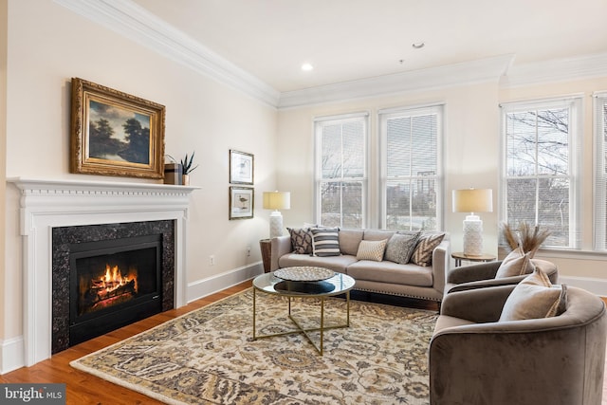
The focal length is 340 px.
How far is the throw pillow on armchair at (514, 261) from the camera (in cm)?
228.5
